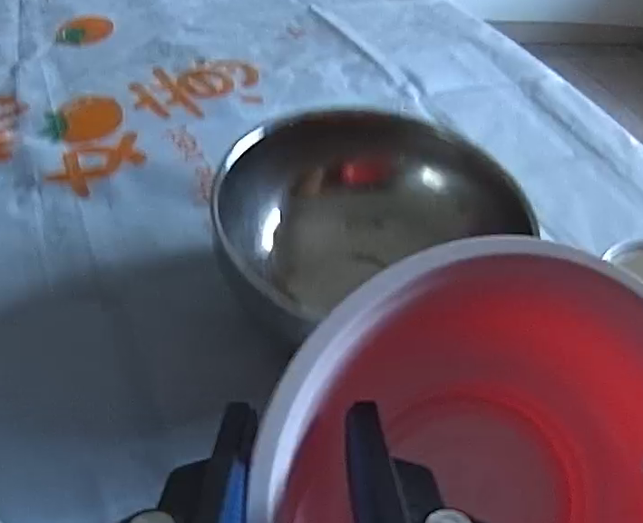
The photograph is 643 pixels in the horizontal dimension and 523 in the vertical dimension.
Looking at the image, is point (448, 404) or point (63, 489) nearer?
point (448, 404)

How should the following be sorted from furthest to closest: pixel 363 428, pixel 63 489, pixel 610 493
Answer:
pixel 63 489 > pixel 610 493 > pixel 363 428

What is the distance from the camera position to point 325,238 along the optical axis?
0.24 meters

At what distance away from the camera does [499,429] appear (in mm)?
148

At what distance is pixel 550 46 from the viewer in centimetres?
257.4

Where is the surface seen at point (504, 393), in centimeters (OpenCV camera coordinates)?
(5.1, 3.6, 14.6)

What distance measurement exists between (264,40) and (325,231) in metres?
0.25

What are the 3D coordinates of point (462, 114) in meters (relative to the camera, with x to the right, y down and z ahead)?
(0.101, -0.104, 0.377)

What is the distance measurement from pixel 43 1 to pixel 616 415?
578mm

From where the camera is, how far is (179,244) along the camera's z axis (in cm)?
26.4

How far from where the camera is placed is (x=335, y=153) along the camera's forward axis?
24.2cm

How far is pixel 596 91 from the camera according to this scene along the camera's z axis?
7.553ft

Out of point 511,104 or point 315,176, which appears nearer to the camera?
point 315,176

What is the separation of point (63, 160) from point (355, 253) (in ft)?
0.61

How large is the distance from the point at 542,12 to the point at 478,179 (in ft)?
8.96

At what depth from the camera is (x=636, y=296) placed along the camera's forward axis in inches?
4.68

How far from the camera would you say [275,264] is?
8.87 inches

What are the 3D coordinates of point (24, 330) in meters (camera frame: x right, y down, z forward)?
(-0.132, 0.030, 0.220)

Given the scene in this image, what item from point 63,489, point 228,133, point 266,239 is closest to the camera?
point 63,489

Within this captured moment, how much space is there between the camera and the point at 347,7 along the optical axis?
19.14 inches

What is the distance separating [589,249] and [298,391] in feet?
0.83

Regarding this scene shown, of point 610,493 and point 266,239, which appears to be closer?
point 610,493

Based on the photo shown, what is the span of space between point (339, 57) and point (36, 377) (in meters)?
0.32
